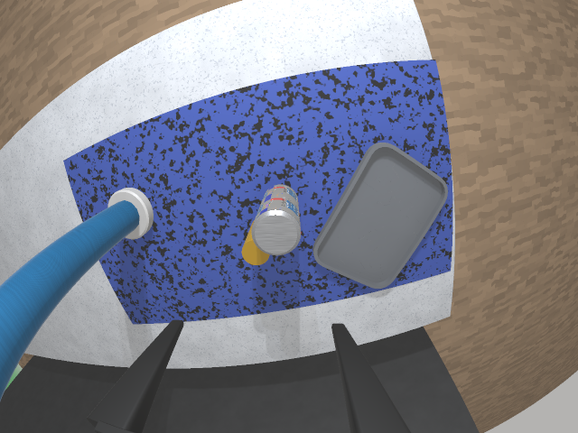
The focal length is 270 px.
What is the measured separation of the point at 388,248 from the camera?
0.429m

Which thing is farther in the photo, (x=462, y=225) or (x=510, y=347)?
(x=510, y=347)

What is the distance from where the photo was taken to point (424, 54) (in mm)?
327

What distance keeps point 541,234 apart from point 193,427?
2.189m

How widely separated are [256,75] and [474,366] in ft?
8.549

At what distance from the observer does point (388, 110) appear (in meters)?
0.359

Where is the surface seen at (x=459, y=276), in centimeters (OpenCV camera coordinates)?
(101.8, 35.9, 134.2)

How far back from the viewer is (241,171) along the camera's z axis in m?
0.392

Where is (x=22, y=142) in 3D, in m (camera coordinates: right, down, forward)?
(-0.596, -0.166, 0.364)

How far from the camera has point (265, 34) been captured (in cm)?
32.5

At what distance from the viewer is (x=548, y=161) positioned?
109.4 centimetres

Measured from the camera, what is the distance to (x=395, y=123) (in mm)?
365

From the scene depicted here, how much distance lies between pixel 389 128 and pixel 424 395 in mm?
619

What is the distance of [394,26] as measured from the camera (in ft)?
1.031

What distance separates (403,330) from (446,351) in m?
1.602

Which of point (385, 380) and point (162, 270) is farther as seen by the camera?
point (385, 380)

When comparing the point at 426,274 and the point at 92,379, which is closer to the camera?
the point at 426,274
